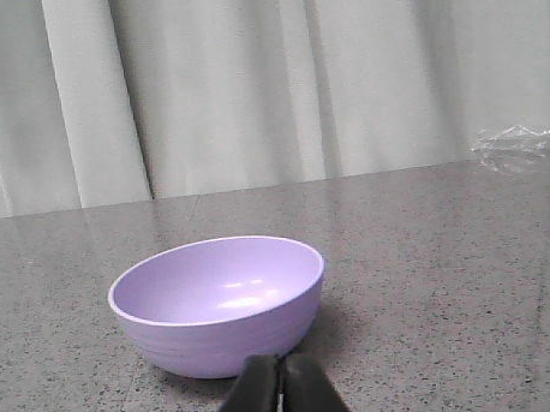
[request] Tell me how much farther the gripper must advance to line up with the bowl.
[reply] Approximately 27.9 cm.
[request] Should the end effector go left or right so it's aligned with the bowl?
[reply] Left.
